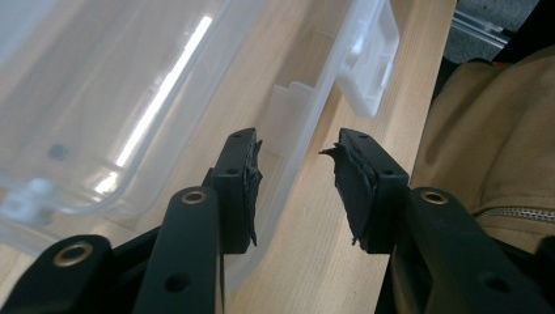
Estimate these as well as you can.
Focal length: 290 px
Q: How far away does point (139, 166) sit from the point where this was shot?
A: around 8.1 inches
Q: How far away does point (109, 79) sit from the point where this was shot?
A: around 8.7 inches
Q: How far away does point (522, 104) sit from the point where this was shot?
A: around 9.9 inches
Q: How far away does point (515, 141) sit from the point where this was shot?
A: around 8.6 inches
